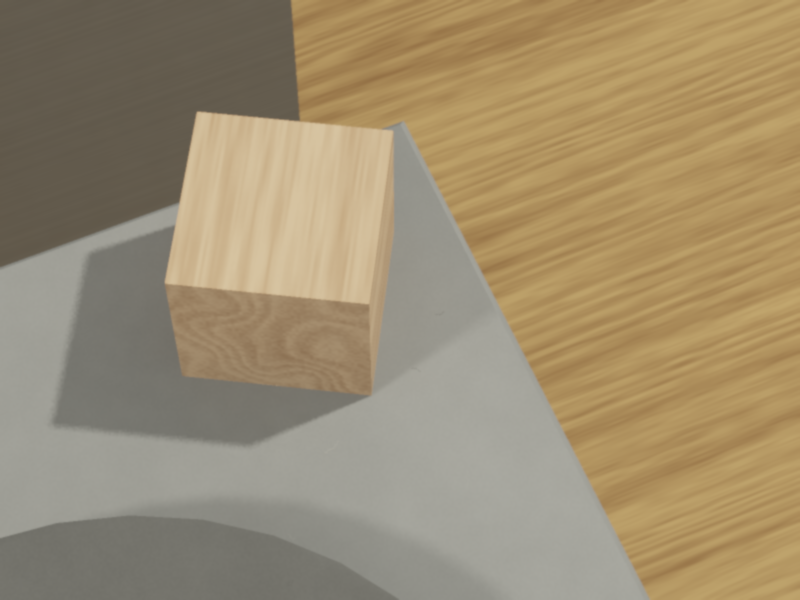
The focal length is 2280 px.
Camera distance of point (688, 350), in cm? Answer: about 157.3 cm
what depth is the cube near (282, 253) at
Answer in cm. Answer: about 61.6 cm
For this image, determine the depth of point (85, 533). Answer in cm. Answer: about 61.0 cm
Where along the depth axis is point (273, 280), counting from the camera, in cm? Answer: about 61.2 cm
how far point (688, 350) from the cube near (282, 253)
Answer in cm. Answer: about 98.6 cm
Distance from camera: which is greater, point (159, 202) or point (361, 151)? Answer: point (159, 202)
